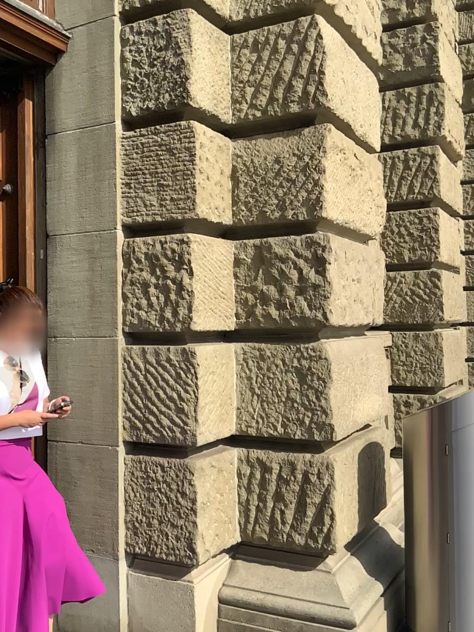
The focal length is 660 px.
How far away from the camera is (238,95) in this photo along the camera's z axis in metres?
3.15

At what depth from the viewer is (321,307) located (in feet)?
9.89

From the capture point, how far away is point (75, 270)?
126 inches

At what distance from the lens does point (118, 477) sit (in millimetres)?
3029

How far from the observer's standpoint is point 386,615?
10.6ft

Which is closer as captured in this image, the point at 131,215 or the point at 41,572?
the point at 41,572

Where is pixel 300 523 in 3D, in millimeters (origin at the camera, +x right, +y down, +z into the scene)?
(289, 946, 3045)

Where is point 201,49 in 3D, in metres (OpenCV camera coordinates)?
(-0.16, -1.24, 3.00)

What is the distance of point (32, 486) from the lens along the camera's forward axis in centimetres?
275

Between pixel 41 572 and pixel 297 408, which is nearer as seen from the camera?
pixel 41 572

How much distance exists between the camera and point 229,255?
3.06 metres

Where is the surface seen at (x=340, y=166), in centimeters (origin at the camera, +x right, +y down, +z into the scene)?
(49, -71, 312)

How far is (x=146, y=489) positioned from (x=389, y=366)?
1.51m

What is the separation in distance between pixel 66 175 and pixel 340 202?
1.35m

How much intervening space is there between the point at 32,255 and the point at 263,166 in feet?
4.15

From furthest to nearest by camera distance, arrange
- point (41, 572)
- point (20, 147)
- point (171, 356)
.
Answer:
1. point (20, 147)
2. point (171, 356)
3. point (41, 572)

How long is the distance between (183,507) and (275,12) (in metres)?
2.35

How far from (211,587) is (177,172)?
6.13 feet

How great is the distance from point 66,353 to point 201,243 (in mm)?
903

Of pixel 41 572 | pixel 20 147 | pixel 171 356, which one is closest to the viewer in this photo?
pixel 41 572

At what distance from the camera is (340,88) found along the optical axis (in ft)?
10.5

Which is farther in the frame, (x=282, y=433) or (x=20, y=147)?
(x=20, y=147)

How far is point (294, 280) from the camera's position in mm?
3080
